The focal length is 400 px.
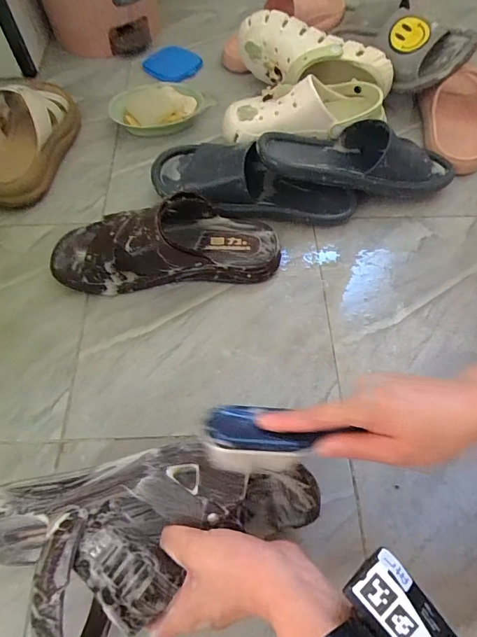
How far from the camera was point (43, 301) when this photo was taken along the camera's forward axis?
493mm

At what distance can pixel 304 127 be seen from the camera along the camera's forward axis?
0.59m

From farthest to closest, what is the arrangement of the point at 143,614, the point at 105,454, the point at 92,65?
the point at 92,65 → the point at 105,454 → the point at 143,614

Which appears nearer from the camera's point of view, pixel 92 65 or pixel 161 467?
pixel 161 467

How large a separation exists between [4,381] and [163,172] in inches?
14.03

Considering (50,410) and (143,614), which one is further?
(50,410)

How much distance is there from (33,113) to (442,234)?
615 mm

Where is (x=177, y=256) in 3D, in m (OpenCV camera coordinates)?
(-0.068, -0.069, 0.439)

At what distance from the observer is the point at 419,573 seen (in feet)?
1.17

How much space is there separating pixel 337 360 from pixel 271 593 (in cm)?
26.5

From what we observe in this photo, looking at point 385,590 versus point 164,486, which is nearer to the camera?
point 385,590

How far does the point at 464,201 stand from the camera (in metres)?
0.59

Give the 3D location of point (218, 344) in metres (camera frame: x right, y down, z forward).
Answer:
(-0.024, 0.031, 0.473)

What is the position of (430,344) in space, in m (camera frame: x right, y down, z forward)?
(0.229, 0.031, 0.473)

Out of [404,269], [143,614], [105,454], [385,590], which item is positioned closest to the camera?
[385,590]

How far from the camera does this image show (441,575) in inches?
14.04

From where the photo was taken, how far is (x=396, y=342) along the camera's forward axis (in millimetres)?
474

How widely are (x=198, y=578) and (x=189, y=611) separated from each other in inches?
0.96

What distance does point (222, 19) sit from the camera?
85.2 cm

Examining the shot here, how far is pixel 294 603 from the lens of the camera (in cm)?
24.0

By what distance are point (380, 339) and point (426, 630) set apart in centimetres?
30.8

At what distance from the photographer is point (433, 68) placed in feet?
2.05

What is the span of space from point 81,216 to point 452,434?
1.746 feet
